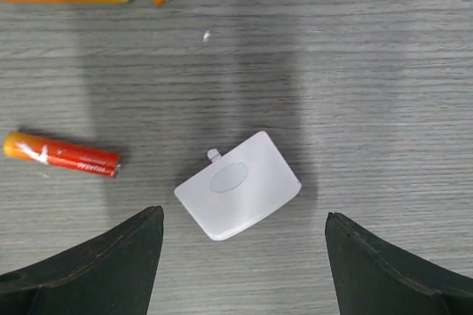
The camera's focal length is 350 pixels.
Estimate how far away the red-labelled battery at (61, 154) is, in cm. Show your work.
Physical size ≈ 4.3 cm
Endpoints: (5, 142), (119, 167)
Size in the image = √((119 - 5)² + (167 - 142)²) = 117 px
Depth = focal length × physical size / size in the image = 350 × 4.3 / 117 = 12.9 cm
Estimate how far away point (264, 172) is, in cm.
15.2
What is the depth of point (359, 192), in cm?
16.5
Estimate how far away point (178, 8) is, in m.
0.128
